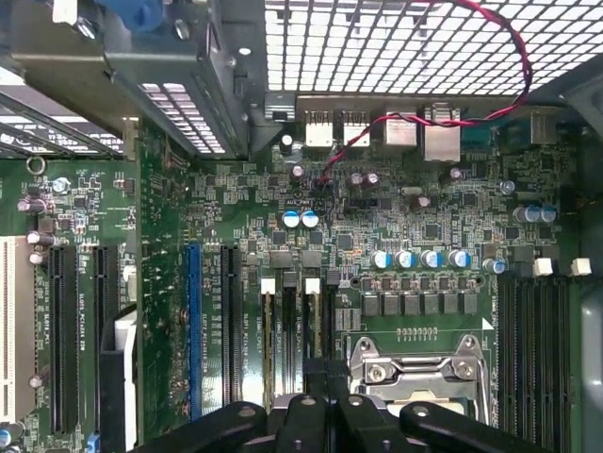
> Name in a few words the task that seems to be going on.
Working on a computer's motherboard
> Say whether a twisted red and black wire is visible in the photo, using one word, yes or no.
Yes
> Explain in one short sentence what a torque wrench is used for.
A torque wrench is used to tighten fasteners to a set torque.
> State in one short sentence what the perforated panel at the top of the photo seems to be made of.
The perforated panel seems to be made of metal.
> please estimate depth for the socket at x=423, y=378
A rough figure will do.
Around 7 inches.
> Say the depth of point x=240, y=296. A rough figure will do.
Around 7 inches.
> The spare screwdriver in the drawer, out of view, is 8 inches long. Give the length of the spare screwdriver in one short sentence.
The spare screwdriver is 8 inches long.
